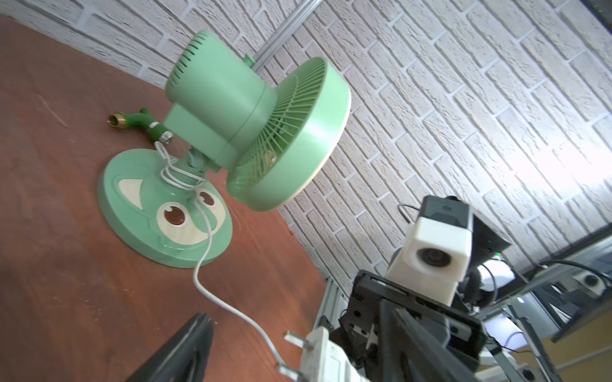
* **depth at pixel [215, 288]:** 0.33 meters
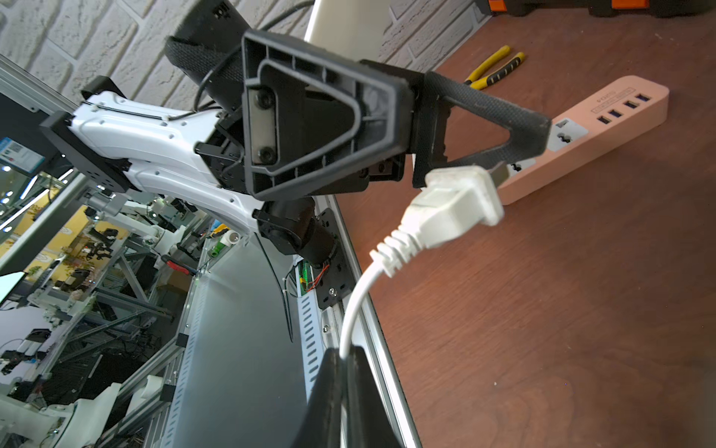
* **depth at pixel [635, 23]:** 0.30 meters
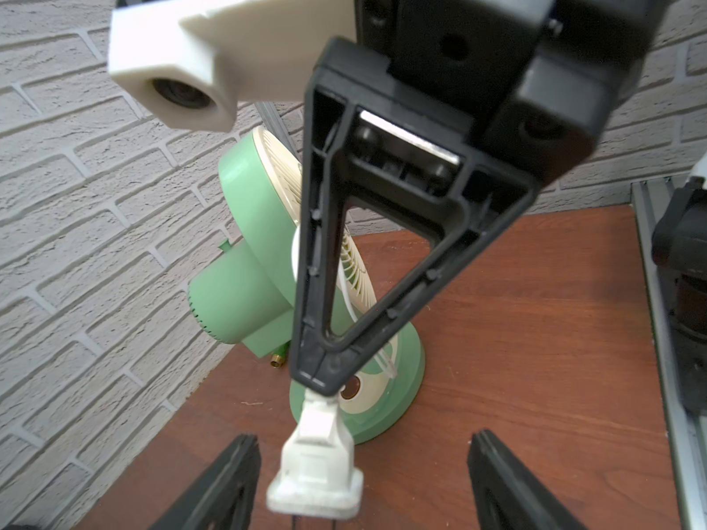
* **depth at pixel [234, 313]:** 0.32 meters
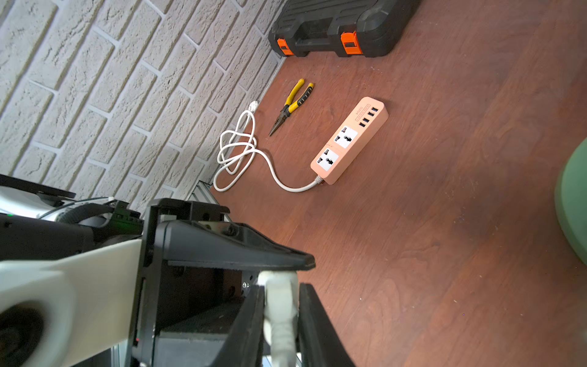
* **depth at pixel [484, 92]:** 0.30 meters
